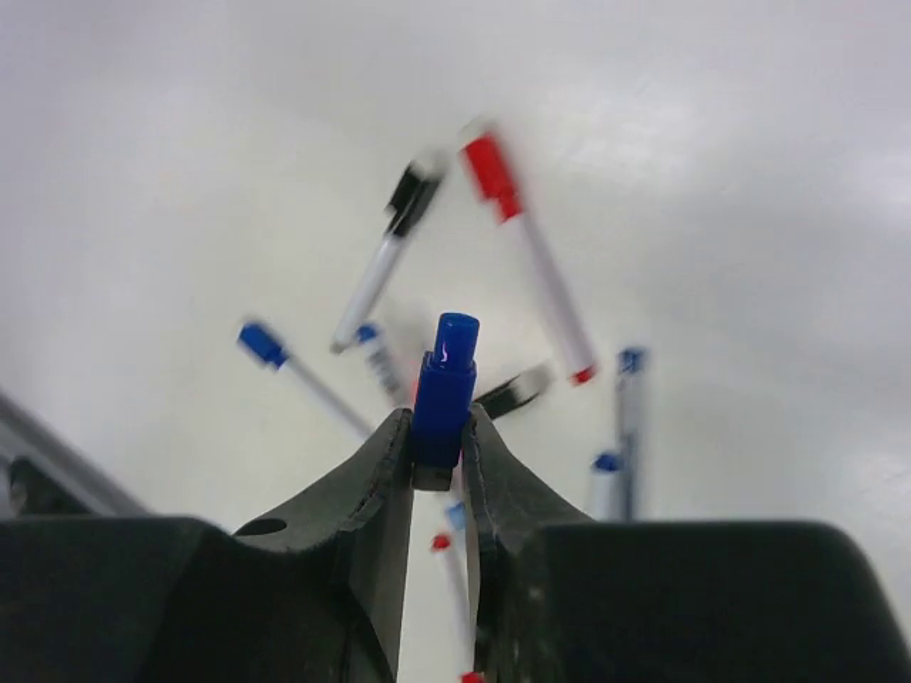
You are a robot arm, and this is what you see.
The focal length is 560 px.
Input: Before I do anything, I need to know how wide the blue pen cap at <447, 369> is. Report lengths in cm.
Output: roughly 1.2 cm
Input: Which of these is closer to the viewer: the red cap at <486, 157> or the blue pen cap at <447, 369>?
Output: the blue pen cap
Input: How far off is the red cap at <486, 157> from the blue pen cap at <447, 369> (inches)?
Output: roughly 4.8 in
